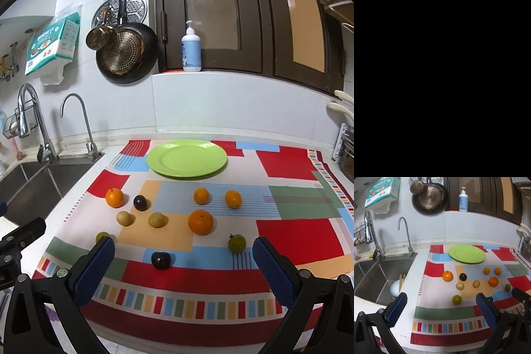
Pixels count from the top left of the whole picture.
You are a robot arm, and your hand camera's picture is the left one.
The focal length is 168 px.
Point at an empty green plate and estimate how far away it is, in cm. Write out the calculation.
Location: (187, 158)
Edges: (146, 158), (227, 158)
Size in pixels = 227 − 146 = 81 px
True size ≈ 22.0 cm
Depth = focal length × true size / size in pixels = 168 × 22.0 / 81 = 45.6 cm
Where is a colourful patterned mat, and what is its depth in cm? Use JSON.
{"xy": [298, 239], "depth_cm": 23.7}
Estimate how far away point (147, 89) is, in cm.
47.3
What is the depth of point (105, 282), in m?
0.197
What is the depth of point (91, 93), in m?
0.487
